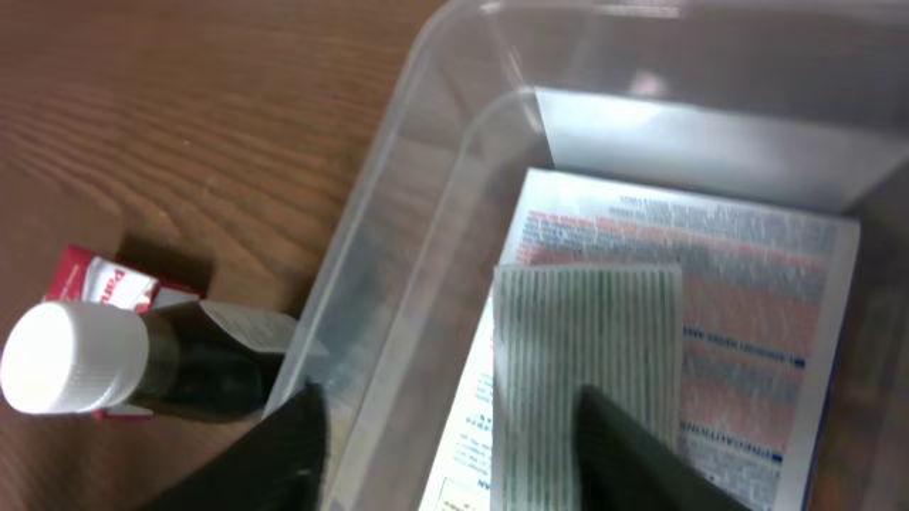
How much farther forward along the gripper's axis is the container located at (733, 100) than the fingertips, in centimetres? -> Around 3.9 centimetres
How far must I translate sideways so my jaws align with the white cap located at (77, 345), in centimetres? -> 9.4 centimetres left
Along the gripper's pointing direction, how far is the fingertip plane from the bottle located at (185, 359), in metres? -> Around 0.043 metres
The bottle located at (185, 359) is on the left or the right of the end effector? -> Left
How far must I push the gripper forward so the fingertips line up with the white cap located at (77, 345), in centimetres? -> Around 2.2 centimetres
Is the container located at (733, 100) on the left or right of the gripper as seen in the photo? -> Right
